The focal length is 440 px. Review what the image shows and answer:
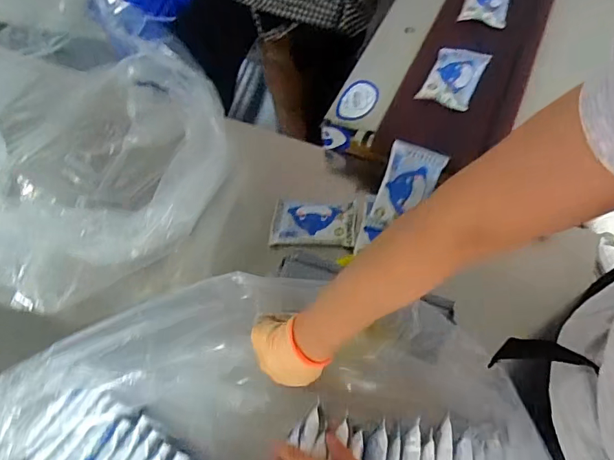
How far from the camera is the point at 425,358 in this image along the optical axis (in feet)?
1.65

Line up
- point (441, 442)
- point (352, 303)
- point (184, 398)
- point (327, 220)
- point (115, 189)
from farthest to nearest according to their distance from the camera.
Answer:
point (115, 189), point (327, 220), point (184, 398), point (441, 442), point (352, 303)

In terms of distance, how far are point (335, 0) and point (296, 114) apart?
1.667ft

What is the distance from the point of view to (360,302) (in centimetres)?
39.7

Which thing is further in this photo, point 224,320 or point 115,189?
point 115,189

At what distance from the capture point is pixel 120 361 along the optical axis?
526mm

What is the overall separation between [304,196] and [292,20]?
0.60 meters

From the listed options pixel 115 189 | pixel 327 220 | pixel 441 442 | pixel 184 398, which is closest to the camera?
pixel 441 442

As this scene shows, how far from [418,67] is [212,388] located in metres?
0.63

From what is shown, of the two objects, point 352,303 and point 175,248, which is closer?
point 352,303

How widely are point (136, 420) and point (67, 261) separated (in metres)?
0.27

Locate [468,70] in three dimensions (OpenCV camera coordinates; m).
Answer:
(0.282, -0.279, 0.761)

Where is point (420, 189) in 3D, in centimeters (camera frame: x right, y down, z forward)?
(17.6, -6.3, 68.2)

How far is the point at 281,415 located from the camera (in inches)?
22.60

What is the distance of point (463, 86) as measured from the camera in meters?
0.74

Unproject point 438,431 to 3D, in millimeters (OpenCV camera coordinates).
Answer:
(150, 231, 504)

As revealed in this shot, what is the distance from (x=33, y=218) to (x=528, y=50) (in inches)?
34.42

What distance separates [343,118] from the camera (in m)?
0.76

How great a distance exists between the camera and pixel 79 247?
25.29 inches

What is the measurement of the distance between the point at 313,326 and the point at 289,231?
319mm

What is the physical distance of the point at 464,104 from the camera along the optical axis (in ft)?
2.39

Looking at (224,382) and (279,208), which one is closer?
(224,382)

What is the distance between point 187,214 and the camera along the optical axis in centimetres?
74.6
